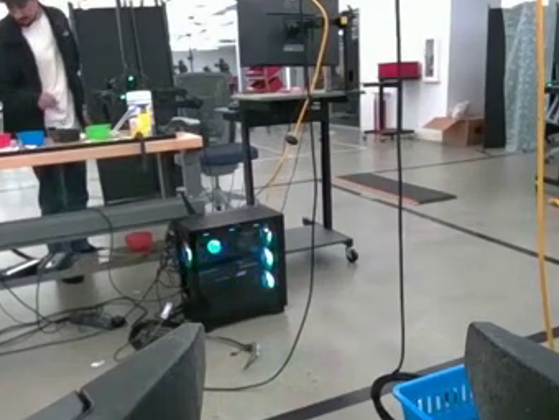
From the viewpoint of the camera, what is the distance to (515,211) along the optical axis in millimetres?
3012

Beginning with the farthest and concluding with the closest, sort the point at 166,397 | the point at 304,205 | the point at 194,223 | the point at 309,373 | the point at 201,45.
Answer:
the point at 201,45
the point at 304,205
the point at 194,223
the point at 309,373
the point at 166,397

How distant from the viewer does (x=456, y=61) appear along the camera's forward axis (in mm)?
4573

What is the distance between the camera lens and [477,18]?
4548 millimetres

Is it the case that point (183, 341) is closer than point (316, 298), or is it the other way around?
point (183, 341)

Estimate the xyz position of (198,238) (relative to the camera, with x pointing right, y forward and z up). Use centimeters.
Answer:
(-31.3, 205.4, -11.0)

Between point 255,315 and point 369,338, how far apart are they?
1.629ft

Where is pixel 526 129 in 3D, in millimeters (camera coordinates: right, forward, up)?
(1927, 4163, 623)

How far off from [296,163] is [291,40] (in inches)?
60.55

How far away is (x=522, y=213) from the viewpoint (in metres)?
2.97

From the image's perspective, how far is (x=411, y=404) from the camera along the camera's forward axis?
0.30 meters

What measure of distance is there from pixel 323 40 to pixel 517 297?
1.31m

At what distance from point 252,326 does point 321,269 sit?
2.013 feet

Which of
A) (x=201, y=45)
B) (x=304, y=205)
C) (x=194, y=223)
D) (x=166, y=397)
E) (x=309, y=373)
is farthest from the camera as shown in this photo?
(x=201, y=45)

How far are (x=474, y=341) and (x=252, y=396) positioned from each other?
1.57 meters

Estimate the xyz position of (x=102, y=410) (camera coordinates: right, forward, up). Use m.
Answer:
(-0.023, 0.067, -0.026)

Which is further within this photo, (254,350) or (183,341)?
(254,350)

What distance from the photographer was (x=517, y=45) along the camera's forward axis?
13.333 ft

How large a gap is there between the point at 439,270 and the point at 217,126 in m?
1.29

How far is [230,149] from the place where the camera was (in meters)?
2.63

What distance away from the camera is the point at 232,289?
2.10 meters

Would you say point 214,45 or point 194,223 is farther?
point 214,45

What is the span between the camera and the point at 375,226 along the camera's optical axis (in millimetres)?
3032
